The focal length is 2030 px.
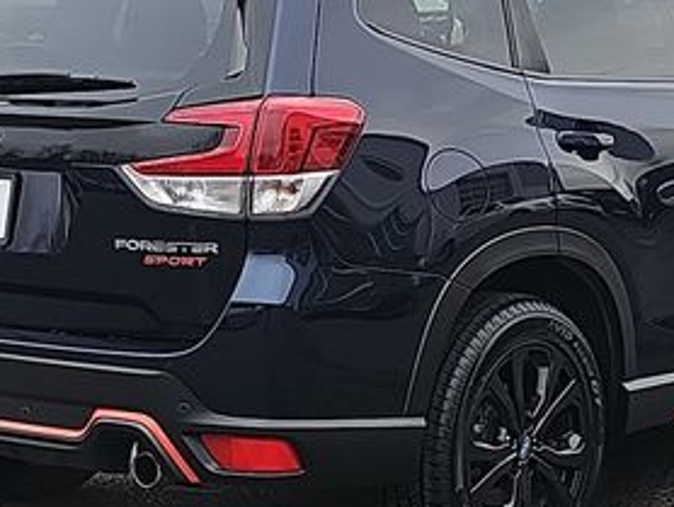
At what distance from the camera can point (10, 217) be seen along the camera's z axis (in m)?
4.59

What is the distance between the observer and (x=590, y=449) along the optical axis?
16.7 feet

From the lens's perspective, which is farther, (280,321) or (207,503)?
(207,503)

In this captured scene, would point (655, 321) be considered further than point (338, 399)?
Yes

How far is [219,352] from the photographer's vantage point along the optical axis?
14.3 ft

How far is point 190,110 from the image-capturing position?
14.4ft

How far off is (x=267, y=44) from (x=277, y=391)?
758 mm

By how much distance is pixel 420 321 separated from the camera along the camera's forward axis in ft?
14.9

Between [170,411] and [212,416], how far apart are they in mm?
90

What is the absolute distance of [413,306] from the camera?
453 cm

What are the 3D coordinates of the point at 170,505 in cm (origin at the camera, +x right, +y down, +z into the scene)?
(-47, 71, 576)

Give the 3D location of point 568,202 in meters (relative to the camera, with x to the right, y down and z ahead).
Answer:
(0.56, -0.12, 4.92)

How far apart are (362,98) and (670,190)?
44.1 inches

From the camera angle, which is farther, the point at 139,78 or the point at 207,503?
the point at 207,503

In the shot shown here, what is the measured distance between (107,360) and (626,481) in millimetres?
2039

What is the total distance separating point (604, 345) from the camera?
5.21 m

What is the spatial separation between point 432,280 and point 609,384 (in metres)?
0.90

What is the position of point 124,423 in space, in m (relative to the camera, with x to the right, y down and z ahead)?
(-0.46, 0.37, 4.42)

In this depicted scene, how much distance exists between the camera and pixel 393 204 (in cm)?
449

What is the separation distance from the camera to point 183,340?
173 inches

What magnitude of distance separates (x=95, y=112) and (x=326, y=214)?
570mm
